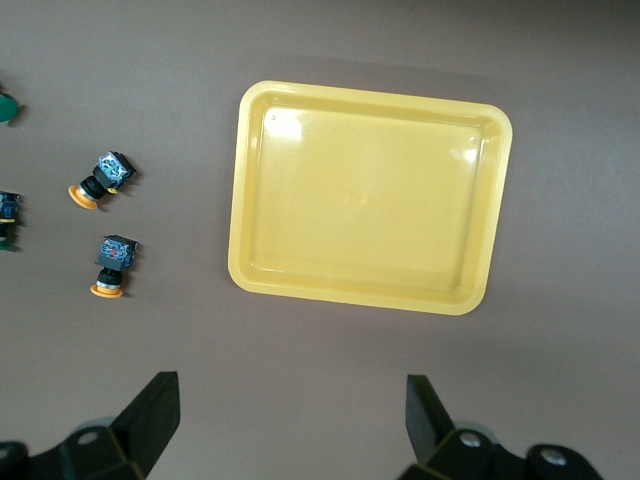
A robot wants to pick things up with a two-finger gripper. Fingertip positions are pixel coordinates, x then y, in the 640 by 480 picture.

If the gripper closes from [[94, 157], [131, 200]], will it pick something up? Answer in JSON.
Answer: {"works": true}

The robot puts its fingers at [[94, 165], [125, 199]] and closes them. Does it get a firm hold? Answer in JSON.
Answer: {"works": true}

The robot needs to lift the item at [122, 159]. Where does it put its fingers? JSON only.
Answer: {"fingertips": [[91, 161], [129, 202]]}

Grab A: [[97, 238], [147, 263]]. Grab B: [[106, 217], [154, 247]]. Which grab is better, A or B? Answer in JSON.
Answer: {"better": "A", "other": "slips"}

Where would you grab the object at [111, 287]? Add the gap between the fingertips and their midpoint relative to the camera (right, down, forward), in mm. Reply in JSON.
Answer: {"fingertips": [[97, 249], [141, 270]], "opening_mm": 66, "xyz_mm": [-279, 26, 528]}

